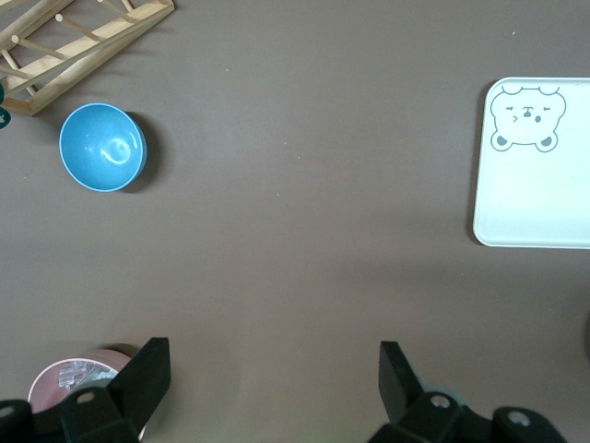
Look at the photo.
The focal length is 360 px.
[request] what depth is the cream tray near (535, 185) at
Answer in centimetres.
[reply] approximately 57.8 centimetres
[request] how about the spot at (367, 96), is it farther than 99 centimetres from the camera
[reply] no
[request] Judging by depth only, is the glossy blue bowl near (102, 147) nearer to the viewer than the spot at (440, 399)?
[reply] no
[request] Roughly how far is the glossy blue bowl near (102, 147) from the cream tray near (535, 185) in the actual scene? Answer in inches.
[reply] approximately 28.0 inches
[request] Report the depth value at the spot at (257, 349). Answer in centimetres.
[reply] approximately 65.0 centimetres
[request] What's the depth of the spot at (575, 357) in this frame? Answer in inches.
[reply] approximately 24.5 inches
